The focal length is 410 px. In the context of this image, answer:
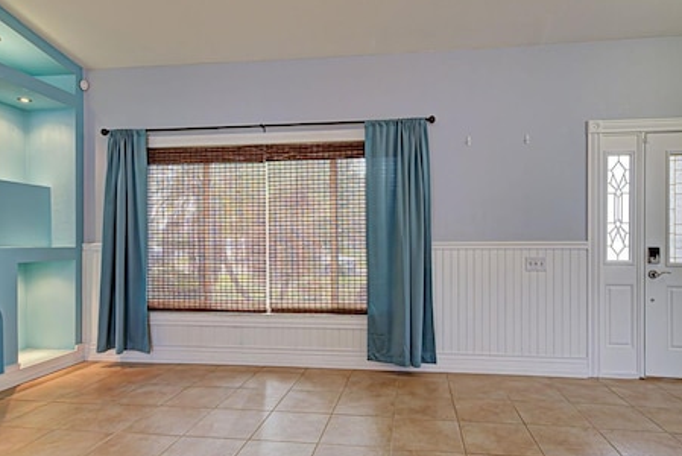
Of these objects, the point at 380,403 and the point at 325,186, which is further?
the point at 325,186

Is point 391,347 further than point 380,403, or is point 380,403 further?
point 391,347

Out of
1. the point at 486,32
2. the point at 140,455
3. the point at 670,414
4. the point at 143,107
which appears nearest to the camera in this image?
the point at 140,455

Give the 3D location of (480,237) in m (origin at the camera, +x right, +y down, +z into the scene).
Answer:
(1.24, 0.09, 3.56)

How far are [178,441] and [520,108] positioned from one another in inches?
142

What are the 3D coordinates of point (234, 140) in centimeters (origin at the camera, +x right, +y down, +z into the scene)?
(-100, -82, 388)

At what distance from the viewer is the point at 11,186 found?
12.6 feet

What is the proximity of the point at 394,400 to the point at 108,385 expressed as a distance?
236cm

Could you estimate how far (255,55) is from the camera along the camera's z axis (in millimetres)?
3789

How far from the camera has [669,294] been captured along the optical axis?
10.9ft

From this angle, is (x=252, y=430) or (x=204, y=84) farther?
(x=204, y=84)

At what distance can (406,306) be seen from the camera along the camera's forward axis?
3.47m

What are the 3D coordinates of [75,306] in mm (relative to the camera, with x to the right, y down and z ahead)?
(-2601, 771, 4045)

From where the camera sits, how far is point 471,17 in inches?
128

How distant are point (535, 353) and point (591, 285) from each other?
75 centimetres

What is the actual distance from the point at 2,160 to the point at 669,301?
6.20 m

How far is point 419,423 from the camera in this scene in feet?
8.52

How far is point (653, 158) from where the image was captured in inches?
132

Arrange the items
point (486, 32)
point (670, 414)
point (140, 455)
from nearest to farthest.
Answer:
point (140, 455)
point (670, 414)
point (486, 32)

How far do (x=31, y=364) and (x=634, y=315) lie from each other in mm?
5177

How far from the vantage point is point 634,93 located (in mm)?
3397

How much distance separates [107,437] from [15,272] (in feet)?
6.04

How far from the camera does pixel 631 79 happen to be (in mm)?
3403
